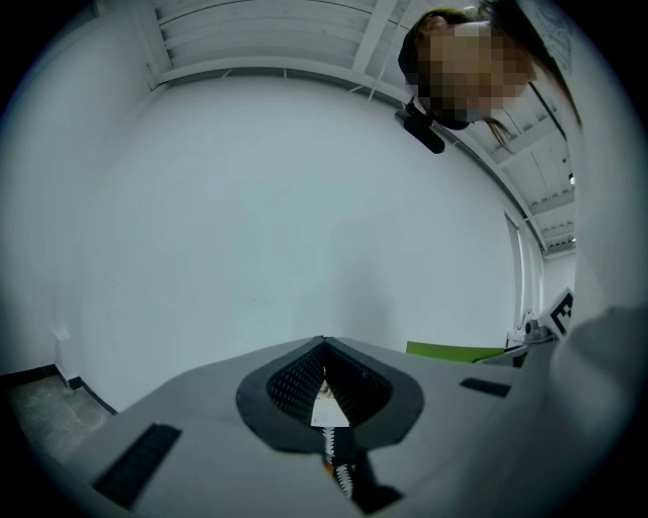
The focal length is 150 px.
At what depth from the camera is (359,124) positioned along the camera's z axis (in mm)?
803

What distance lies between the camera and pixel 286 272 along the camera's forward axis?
55.5 centimetres

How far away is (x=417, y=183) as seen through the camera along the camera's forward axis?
31.31 inches

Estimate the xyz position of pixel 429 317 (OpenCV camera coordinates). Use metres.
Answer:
(0.545, 0.284, 0.648)

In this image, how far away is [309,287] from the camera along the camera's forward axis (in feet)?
1.845

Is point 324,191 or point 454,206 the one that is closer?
point 324,191

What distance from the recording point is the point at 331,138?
2.378 ft

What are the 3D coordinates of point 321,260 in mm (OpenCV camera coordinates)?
(1, -1, 590)

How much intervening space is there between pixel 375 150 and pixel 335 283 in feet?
2.709

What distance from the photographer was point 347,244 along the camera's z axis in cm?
62.4

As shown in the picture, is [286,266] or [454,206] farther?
[454,206]

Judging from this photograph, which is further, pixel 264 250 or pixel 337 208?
pixel 337 208

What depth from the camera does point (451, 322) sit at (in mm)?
675

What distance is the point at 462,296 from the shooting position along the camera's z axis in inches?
28.39

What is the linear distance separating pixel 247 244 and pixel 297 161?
18.02 inches

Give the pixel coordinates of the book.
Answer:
(456, 350)

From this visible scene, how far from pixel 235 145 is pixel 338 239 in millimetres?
710

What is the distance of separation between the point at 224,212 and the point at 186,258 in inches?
9.25
